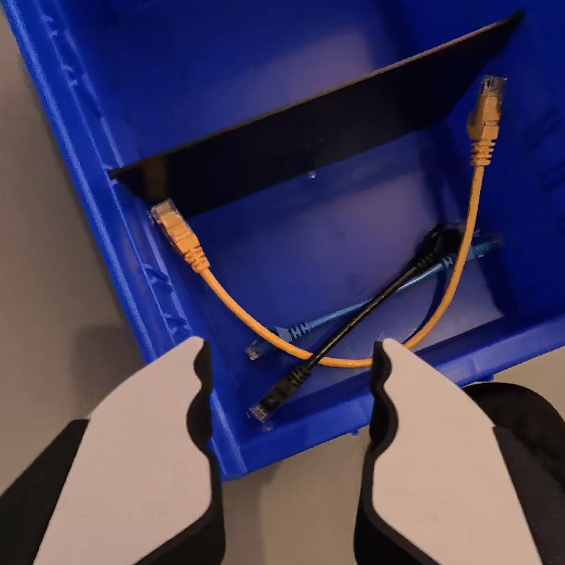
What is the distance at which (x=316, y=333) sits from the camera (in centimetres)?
26.0

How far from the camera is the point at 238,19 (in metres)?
0.301

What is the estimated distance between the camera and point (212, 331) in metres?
0.257

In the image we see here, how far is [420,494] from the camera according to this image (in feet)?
0.226

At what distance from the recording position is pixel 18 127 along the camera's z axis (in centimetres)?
29.0

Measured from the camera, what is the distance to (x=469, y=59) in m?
0.228

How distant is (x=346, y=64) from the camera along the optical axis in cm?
29.4

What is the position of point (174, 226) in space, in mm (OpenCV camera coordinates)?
(-56, -25, 234)

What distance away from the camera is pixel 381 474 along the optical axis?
73 mm

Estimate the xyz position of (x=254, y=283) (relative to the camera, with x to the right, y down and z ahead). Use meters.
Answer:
(-0.016, 0.004, 0.266)

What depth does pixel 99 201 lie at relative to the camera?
17.7 cm
